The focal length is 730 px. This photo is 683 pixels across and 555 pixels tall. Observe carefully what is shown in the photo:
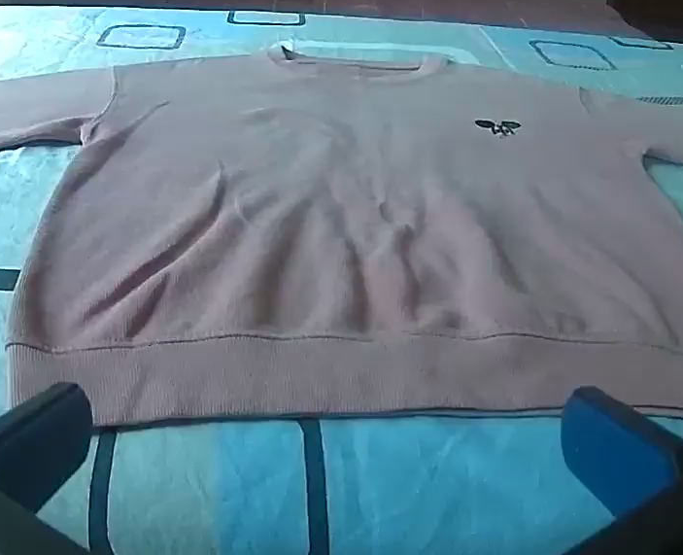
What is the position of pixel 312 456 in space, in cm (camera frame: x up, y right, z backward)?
(-7.6, -1.2, -30.5)

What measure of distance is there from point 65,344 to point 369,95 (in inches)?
15.98

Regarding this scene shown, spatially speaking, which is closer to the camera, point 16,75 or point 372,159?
point 372,159

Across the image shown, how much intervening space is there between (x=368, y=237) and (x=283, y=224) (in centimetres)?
5.3

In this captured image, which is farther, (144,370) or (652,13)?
(652,13)

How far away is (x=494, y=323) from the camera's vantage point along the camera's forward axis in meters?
0.38

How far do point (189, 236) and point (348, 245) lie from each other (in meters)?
0.10

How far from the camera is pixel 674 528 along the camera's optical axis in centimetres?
7.3

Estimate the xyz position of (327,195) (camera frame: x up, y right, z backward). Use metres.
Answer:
(0.054, -0.009, -0.485)

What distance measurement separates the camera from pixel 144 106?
59.1 centimetres

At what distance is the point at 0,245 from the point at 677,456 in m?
0.41

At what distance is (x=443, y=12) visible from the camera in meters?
1.86

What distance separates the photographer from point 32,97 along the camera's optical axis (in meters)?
0.61

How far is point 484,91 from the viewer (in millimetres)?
692

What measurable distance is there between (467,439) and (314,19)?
72.6 cm

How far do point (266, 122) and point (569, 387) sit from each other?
34.4cm

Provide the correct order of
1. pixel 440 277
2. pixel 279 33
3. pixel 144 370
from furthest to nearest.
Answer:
pixel 279 33
pixel 440 277
pixel 144 370

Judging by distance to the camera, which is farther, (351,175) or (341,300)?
(351,175)

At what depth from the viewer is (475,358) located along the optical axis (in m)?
0.36

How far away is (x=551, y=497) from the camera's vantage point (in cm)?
29.0

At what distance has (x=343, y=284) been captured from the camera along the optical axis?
400 millimetres

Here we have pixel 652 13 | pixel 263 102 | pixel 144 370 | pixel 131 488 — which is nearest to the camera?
pixel 131 488

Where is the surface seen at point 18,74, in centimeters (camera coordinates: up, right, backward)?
(20.8, -33.8, -69.0)
